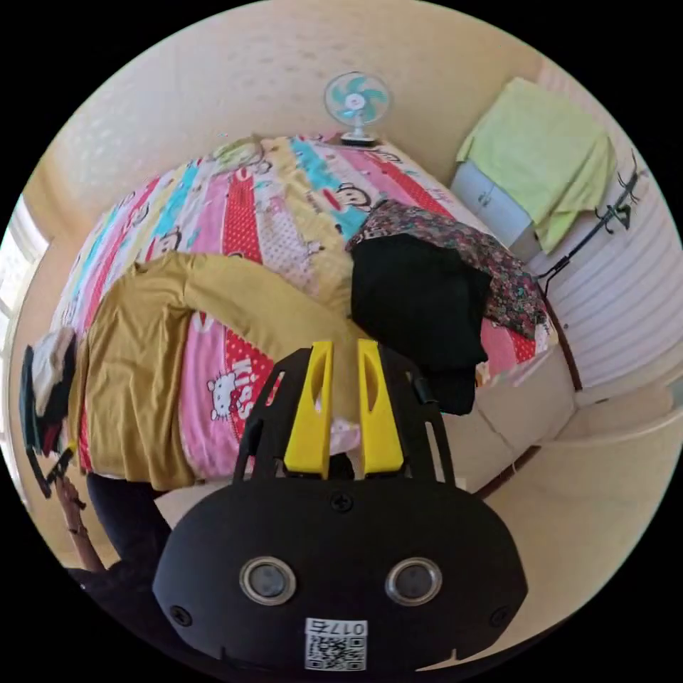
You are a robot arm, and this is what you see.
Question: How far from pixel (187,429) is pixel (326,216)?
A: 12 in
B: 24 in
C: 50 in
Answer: B

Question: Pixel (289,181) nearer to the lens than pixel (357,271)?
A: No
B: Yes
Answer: A

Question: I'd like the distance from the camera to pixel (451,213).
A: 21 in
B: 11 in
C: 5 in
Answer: A

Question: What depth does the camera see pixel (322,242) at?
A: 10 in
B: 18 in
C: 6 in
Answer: B

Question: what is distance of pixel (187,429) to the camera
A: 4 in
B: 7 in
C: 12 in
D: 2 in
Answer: C

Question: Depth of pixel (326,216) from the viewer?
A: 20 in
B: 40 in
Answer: A

